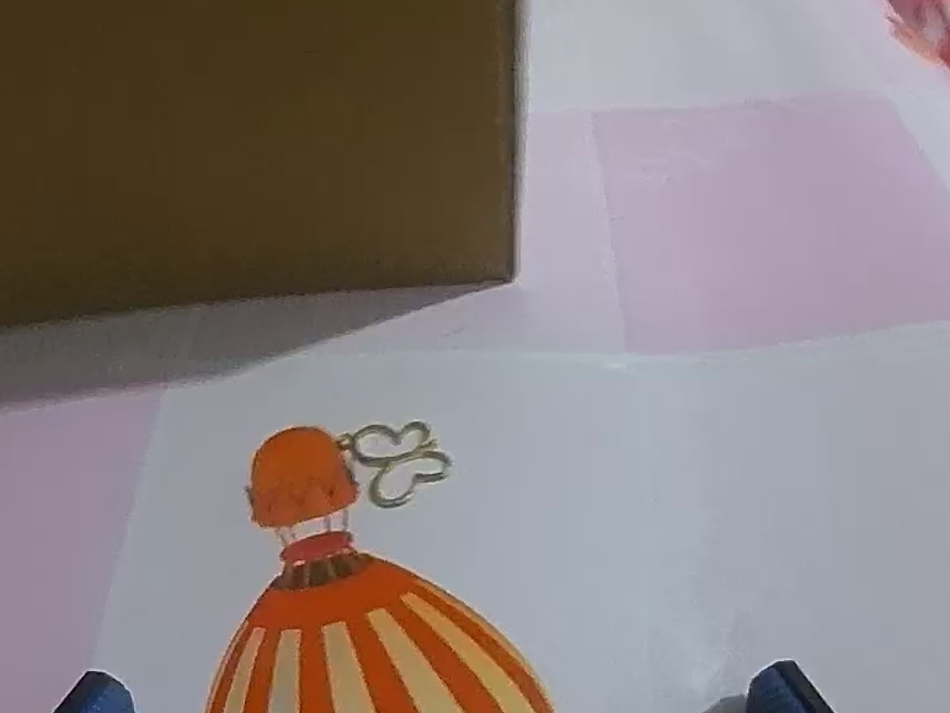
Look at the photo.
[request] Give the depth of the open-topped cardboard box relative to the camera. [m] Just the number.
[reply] 0.115
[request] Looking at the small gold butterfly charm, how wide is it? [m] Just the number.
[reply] 0.017
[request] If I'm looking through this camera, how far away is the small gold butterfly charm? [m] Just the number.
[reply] 0.144
